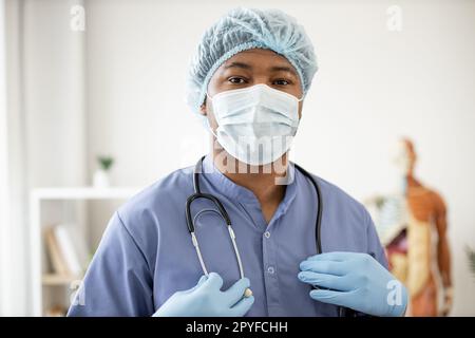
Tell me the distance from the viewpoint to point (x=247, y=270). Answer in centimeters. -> 115.7
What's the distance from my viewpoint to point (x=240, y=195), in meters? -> 1.207
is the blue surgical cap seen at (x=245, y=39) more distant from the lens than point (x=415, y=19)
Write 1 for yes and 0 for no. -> 0
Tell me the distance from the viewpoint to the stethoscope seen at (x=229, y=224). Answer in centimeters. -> 116.2
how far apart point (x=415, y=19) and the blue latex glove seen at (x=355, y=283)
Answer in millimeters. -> 557
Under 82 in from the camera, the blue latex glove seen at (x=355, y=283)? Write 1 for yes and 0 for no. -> 1
